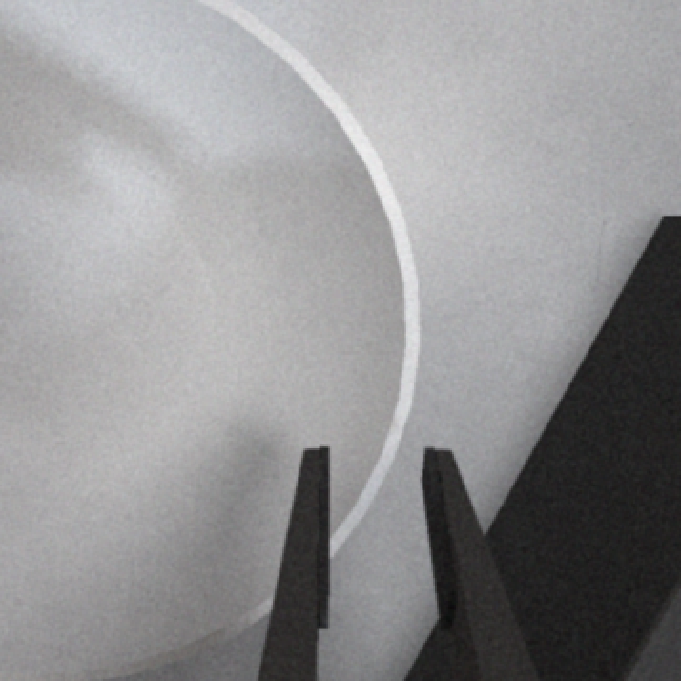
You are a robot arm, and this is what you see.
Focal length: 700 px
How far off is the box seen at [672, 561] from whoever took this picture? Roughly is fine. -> 152 mm
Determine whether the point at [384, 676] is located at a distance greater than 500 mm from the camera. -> No
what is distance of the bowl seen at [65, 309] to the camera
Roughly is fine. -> 183 mm
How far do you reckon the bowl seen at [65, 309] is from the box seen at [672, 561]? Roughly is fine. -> 156 mm
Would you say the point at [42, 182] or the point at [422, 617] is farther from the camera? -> The point at [422, 617]
